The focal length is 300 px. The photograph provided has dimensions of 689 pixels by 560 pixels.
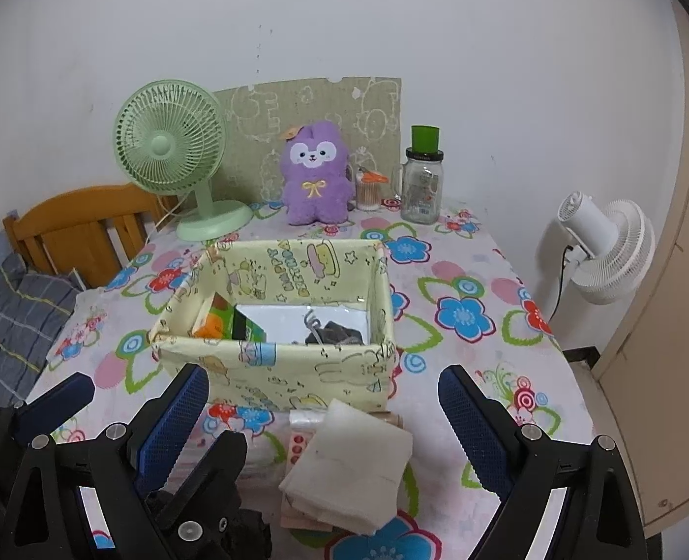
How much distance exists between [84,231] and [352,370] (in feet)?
3.191

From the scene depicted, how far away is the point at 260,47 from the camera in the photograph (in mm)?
482

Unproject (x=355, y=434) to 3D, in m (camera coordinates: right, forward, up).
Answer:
(0.009, 0.192, -0.107)

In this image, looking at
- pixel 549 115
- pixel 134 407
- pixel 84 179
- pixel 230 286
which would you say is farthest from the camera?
pixel 84 179

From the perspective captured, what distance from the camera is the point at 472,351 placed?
31.4cm

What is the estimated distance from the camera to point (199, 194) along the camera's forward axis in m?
0.552

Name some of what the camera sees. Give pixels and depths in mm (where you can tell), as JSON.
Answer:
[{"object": "white fan", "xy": [610, 247]}, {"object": "pale yellow fabric box", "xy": [275, 375], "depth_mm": 212}, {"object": "purple plush toy", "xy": [318, 173], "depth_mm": 540}, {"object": "green-orange packet", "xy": [220, 323], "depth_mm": 261}, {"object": "folded white cloth", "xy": [350, 468], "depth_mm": 167}]

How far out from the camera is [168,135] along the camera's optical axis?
383mm

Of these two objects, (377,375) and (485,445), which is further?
(377,375)

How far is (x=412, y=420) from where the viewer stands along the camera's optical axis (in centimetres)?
25.0

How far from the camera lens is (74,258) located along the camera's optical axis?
2.424 feet

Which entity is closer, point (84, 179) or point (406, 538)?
point (406, 538)

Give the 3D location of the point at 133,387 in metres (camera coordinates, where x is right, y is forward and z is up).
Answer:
(-0.239, 0.268, -0.123)

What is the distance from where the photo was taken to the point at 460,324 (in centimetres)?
34.9

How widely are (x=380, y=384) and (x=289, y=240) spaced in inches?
7.05

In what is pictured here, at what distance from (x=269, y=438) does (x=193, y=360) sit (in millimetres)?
98

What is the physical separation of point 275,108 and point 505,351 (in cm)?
61.7

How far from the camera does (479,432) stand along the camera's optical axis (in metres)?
0.078
